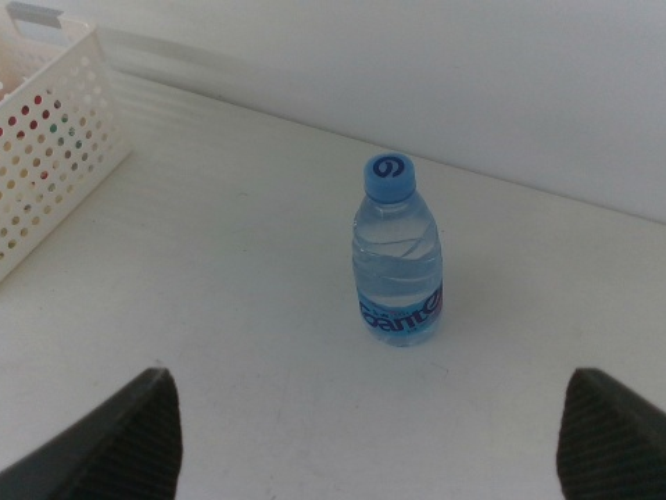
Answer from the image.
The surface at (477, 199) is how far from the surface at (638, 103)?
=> The segment joining the surface at (638, 103) and the surface at (477, 199) has a length of 0.154 m.
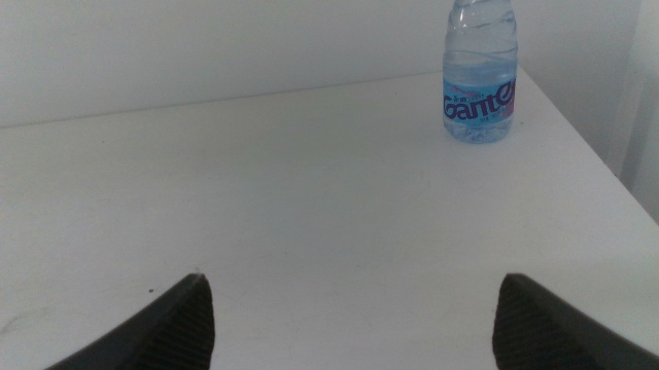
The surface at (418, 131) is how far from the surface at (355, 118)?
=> The segment joining the surface at (355, 118) and the surface at (418, 131) has a length of 0.078 m.
